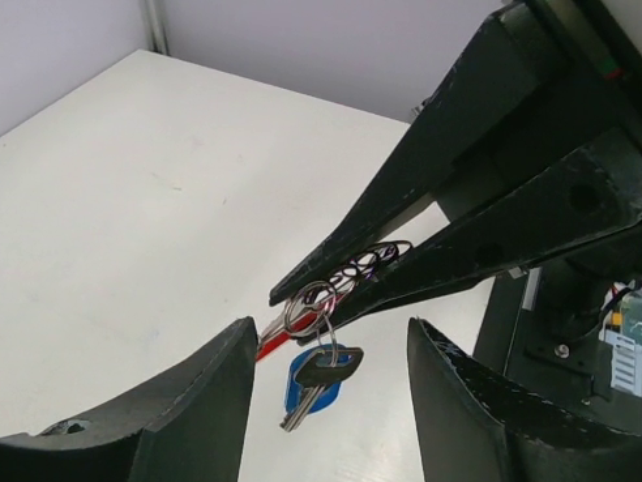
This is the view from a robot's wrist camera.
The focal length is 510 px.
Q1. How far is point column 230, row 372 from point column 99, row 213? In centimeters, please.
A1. 58.0 cm

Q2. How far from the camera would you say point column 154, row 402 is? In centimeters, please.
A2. 8.4 cm

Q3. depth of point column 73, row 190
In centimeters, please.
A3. 65.9 cm

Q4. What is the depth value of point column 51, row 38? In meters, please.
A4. 0.753 m

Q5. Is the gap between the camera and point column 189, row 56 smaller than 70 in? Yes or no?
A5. Yes

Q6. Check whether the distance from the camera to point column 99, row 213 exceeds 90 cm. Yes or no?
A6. No

